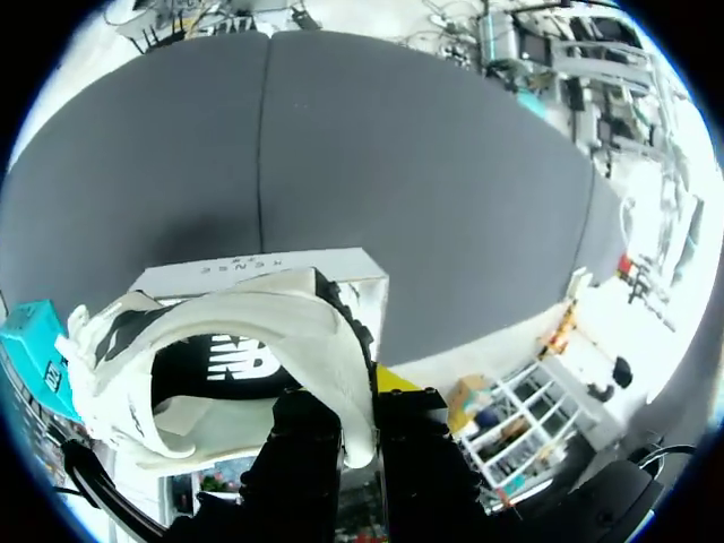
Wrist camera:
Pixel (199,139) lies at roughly 227mm from the camera.
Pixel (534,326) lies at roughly 2756mm from the camera.
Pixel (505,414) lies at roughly 2724mm from the camera.
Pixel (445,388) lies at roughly 2495mm from the camera.
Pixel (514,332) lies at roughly 2532mm from the camera.
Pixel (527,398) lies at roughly 2989mm from the camera.
